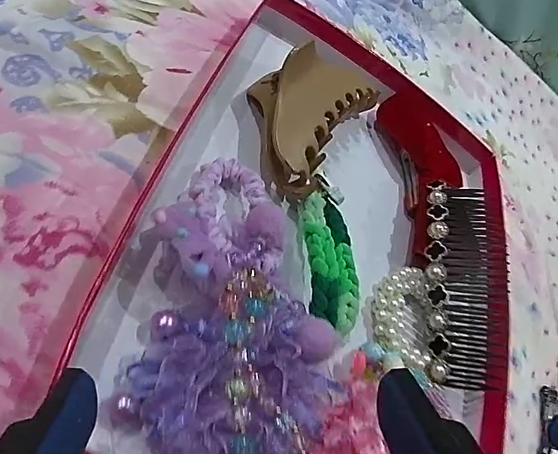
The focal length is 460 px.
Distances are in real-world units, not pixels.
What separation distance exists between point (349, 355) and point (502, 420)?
0.098m

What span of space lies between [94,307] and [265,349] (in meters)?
0.063

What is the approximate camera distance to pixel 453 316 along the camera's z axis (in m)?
0.228

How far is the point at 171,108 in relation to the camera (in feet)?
0.725

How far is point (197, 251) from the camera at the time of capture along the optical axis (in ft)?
0.523

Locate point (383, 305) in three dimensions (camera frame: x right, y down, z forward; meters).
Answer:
(0.052, 0.038, 0.224)

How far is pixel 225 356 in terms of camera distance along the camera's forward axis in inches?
5.87

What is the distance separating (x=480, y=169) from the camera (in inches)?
13.52

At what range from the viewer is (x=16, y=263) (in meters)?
0.147

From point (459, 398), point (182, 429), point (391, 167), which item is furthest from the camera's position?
point (391, 167)

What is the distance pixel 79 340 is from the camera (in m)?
0.145

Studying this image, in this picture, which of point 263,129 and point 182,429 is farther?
point 263,129

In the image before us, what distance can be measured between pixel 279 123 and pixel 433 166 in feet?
0.412

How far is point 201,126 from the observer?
22.3cm

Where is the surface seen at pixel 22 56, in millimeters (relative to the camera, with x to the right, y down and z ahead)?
(-118, -83, 184)

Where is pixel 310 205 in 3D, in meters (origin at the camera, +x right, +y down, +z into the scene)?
(0.015, -0.010, 0.221)

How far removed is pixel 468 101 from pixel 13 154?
1.358 ft

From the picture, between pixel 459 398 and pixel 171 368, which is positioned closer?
pixel 171 368

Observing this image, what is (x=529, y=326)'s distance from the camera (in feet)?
1.047

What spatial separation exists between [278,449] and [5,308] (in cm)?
10.5

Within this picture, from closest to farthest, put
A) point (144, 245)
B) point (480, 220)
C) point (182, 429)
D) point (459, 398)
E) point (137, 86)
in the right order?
point (182, 429) < point (144, 245) < point (137, 86) < point (459, 398) < point (480, 220)

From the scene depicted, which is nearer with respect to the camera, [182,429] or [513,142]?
[182,429]

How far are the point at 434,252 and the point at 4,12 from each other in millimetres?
260
